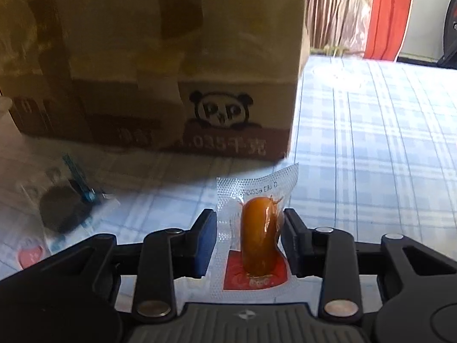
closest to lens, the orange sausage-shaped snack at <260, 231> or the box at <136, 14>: the orange sausage-shaped snack
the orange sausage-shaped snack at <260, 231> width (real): 15 mm
